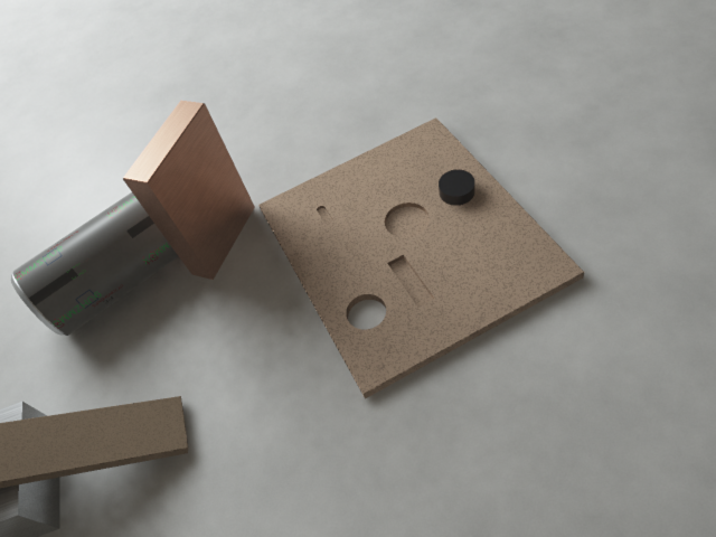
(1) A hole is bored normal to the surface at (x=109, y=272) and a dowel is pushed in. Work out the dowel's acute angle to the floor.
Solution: about 24°
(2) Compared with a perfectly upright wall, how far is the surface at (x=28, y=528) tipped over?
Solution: about 0°
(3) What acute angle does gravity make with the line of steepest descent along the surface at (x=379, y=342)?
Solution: about 90°
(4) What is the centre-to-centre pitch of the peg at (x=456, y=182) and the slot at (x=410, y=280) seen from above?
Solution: about 3.8 inches
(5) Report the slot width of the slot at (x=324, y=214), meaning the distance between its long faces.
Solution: about 0.3 inches
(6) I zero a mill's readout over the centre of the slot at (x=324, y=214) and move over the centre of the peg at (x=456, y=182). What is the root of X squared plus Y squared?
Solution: about 4.5 inches
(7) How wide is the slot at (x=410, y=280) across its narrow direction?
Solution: about 0.6 inches
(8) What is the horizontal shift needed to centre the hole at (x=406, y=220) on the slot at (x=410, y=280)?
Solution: about 2.4 inches
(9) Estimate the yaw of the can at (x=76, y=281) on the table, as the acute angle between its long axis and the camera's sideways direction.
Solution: about 40°
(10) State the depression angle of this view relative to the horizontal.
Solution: about 54°
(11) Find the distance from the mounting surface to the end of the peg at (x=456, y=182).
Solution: about 0.5 inches
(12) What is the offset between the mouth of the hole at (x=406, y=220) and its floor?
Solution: about 0.2 inches
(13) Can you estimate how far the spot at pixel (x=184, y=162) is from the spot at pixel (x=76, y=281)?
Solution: about 5.0 inches
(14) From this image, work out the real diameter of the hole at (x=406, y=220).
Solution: about 1.5 inches
